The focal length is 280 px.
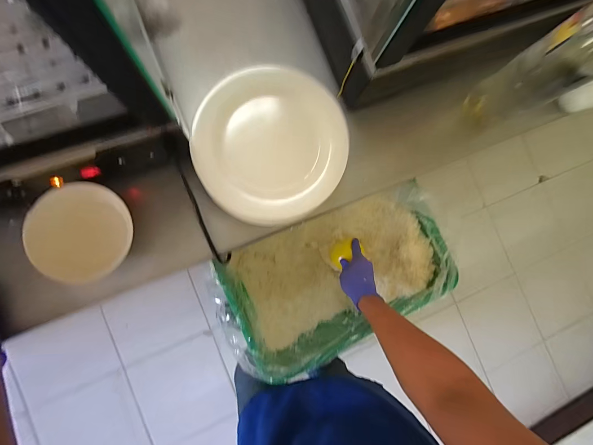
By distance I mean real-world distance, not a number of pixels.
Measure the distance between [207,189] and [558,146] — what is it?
180.2 centimetres

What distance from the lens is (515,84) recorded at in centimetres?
43.8

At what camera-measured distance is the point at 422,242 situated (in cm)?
66.8

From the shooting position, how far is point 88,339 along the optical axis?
1.096 meters

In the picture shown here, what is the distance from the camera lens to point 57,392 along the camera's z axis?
1057 mm

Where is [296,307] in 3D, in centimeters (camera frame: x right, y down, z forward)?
(-0.1, 24.0, 78.7)

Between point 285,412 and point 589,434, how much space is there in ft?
5.687

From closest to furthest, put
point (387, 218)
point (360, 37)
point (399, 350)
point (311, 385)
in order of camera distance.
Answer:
1. point (360, 37)
2. point (399, 350)
3. point (311, 385)
4. point (387, 218)

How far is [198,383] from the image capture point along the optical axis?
1335 mm

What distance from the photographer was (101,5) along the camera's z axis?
0.190 meters

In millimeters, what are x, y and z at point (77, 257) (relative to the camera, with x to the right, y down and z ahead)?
(-370, 60, 469)

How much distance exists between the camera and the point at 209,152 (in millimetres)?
428

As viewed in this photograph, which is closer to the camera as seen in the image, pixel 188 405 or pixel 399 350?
pixel 399 350

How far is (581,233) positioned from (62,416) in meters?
2.509

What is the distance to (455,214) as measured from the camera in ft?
4.892

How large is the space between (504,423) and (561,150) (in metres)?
1.698

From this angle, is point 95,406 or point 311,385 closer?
point 311,385

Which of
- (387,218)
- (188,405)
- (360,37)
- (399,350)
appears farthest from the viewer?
(188,405)

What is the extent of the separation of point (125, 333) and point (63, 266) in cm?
90.9

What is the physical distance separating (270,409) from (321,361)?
5.98 inches

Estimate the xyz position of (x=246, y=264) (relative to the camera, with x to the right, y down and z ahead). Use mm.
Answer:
(-130, 110, 725)

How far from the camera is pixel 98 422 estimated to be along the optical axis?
3.709 feet

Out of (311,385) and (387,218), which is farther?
(387,218)
